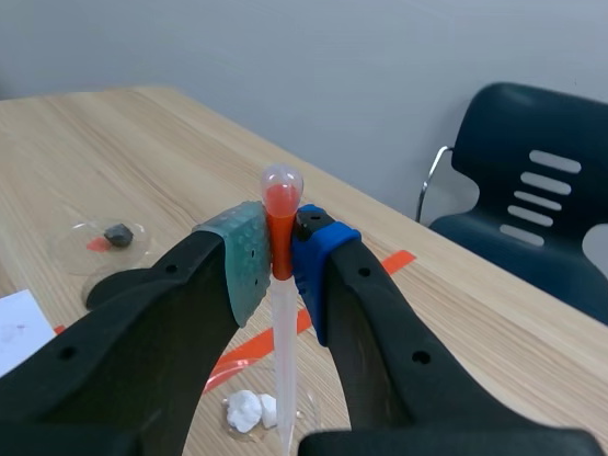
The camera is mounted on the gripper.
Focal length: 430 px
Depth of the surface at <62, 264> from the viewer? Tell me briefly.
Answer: The surface at <62, 264> sits about 0.403 m away.
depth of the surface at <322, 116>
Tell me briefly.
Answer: I'd estimate 1.122 m.
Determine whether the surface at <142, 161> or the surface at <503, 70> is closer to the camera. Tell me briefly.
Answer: The closer one is the surface at <142, 161>.
